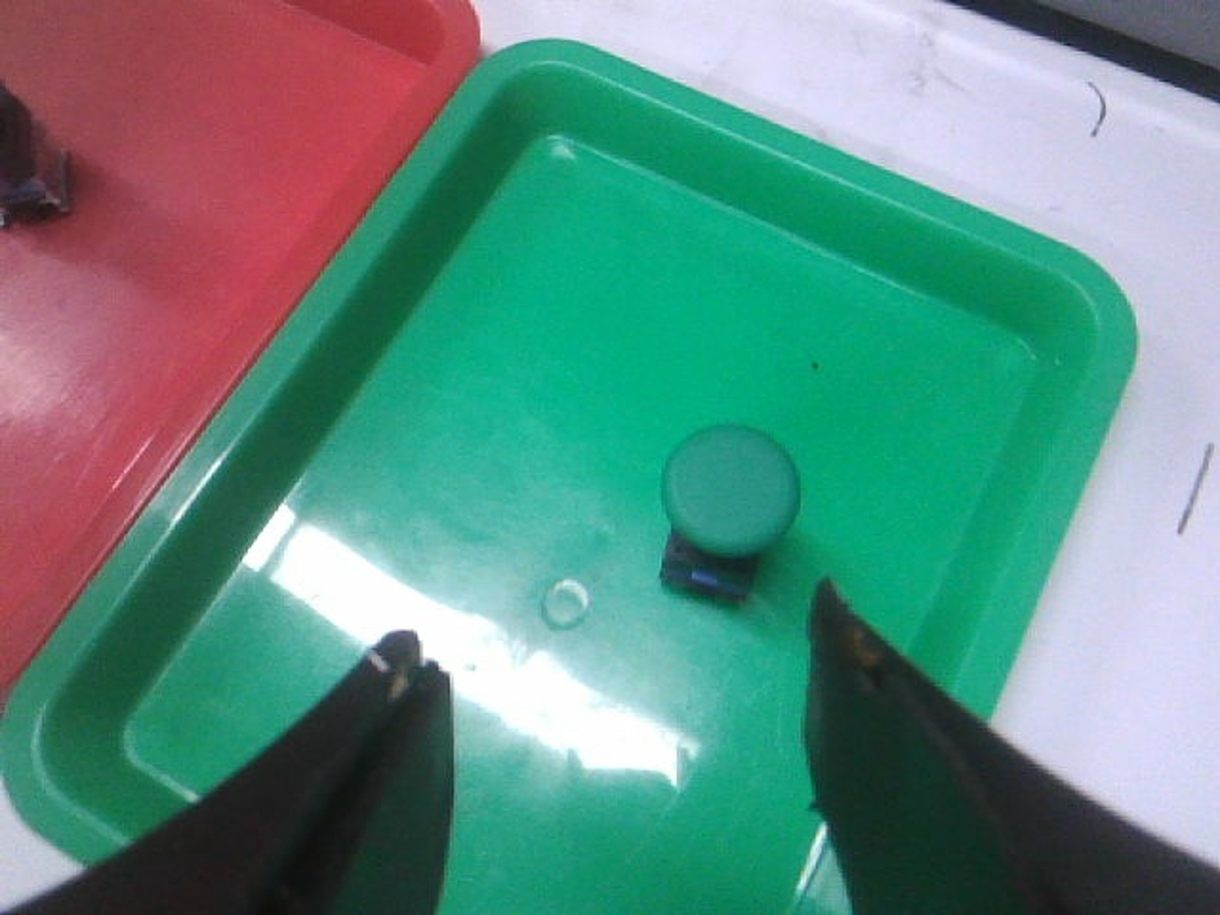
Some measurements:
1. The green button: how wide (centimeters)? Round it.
4
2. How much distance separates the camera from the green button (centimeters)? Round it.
26
